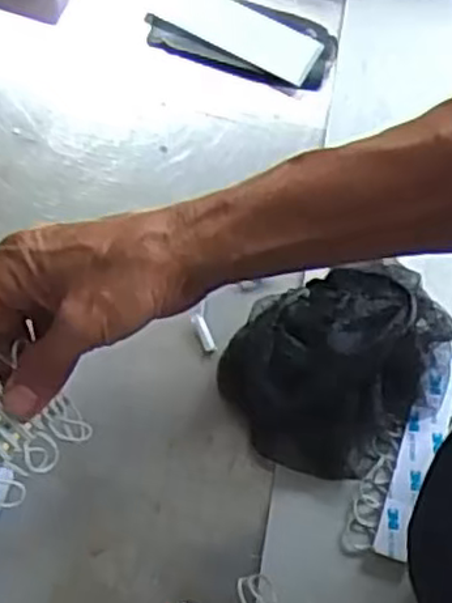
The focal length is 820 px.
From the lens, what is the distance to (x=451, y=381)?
53.0 cm

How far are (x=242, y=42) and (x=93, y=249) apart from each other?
312 millimetres

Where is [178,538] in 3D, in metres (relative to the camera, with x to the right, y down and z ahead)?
(-0.030, 0.149, 0.505)

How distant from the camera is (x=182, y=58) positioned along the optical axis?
631mm

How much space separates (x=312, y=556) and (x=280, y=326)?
145mm

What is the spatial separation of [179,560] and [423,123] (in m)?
0.29

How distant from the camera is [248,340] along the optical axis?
0.51 m

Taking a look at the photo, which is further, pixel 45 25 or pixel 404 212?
pixel 45 25

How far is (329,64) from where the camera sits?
2.080ft

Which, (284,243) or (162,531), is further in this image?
(162,531)

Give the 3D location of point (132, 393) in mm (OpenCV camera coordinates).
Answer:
(-62, 61, 539)

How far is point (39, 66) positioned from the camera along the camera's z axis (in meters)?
0.63

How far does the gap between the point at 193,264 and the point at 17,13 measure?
14.00 inches

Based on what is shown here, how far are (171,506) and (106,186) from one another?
0.775 feet

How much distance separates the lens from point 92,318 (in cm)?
37.7

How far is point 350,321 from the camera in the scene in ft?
1.65

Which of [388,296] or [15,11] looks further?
[15,11]

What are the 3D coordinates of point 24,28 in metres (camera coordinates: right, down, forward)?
(-0.151, -0.203, 0.639)

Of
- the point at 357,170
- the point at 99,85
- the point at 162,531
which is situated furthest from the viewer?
the point at 99,85

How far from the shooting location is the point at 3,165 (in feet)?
1.98

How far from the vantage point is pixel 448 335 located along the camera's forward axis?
0.53 metres

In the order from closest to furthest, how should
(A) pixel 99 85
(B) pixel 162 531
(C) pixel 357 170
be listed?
1. (C) pixel 357 170
2. (B) pixel 162 531
3. (A) pixel 99 85

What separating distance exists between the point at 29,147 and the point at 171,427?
0.23 meters
